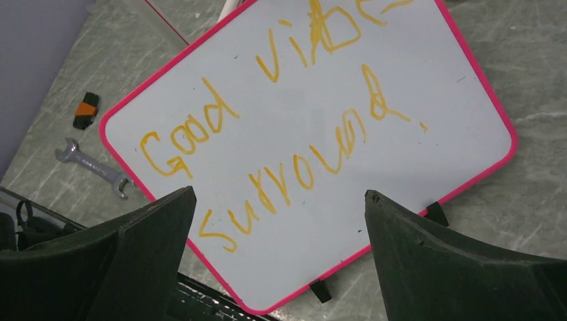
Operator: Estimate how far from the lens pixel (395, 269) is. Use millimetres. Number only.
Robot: 104
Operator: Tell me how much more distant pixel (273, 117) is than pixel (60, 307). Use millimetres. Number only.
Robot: 224
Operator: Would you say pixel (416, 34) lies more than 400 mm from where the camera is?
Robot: No
